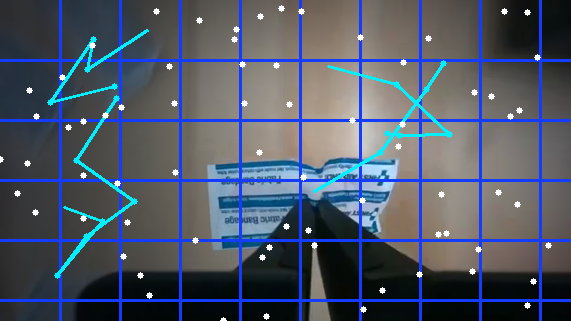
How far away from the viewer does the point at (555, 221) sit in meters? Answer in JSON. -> {"value_m": 0.144}
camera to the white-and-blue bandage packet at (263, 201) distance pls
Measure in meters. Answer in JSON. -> {"value_m": 0.114}
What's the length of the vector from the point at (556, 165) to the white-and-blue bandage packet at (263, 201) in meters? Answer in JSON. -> {"value_m": 0.149}
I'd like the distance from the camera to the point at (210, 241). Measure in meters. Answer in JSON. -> {"value_m": 0.144}
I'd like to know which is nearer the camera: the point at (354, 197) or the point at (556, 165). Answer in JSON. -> {"value": "point at (354, 197)"}
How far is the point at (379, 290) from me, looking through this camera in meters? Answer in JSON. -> {"value_m": 0.050}
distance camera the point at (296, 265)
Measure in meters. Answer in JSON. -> {"value_m": 0.060}
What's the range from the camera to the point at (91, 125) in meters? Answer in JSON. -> {"value_m": 0.145}
